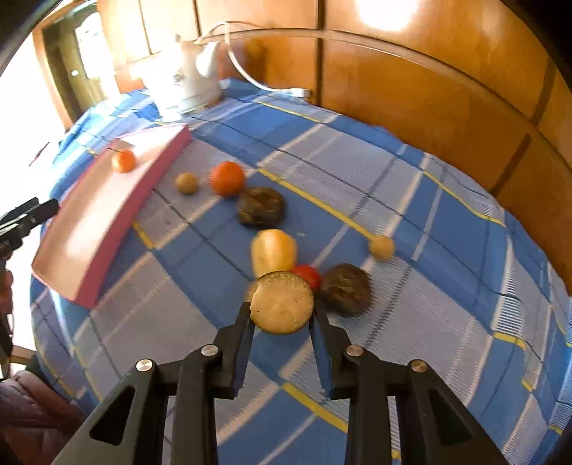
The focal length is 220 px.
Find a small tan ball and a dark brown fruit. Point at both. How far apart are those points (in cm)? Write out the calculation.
Small tan ball: at (382, 246), depth ≈ 18.5 cm
Dark brown fruit: at (346, 289), depth ≈ 15.6 cm
Gap in the image plane ≈ 5.4 cm
Depth gap = 18.5 - 15.6 = 2.9 cm
Total distance = √(gap in the image plane² + depth gap²) = √(5.4² + 2.9²) = 6.1 cm
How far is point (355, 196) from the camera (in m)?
0.234
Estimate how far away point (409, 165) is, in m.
0.260
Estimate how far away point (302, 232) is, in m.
0.212
